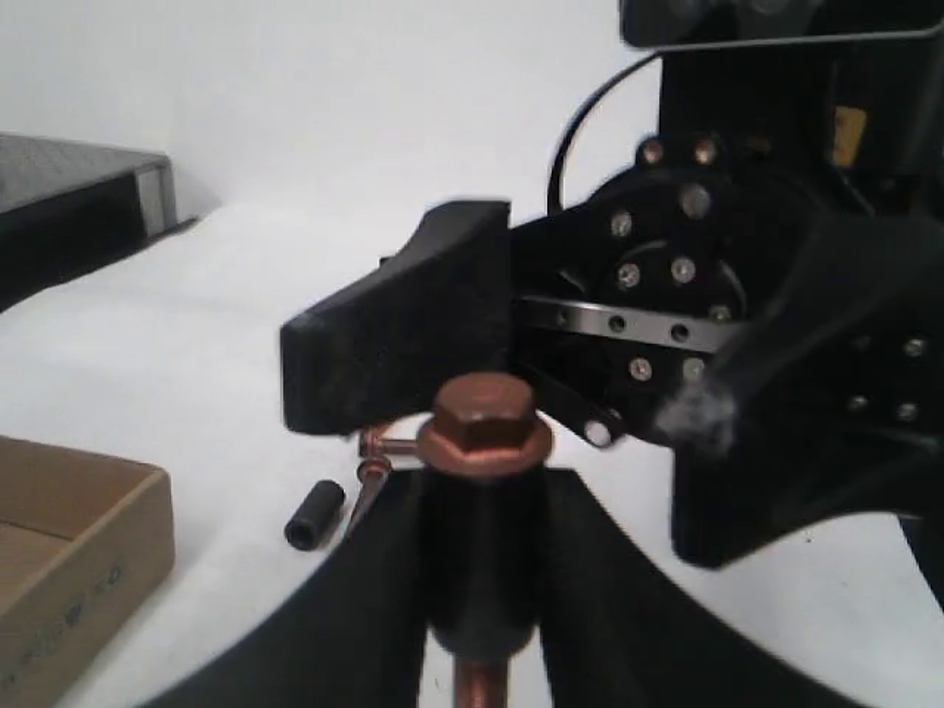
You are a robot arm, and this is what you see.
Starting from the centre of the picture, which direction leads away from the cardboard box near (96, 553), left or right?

right

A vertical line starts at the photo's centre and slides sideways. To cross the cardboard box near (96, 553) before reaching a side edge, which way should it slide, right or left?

left

